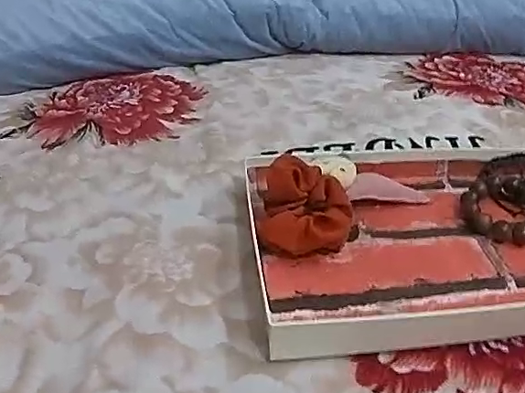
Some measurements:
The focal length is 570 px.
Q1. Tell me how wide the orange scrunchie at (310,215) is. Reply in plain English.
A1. The width across the orange scrunchie at (310,215) works out to 7.8 cm.

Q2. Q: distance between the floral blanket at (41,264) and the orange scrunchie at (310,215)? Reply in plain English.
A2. The straight-line distance between the floral blanket at (41,264) and the orange scrunchie at (310,215) is 23.8 cm.

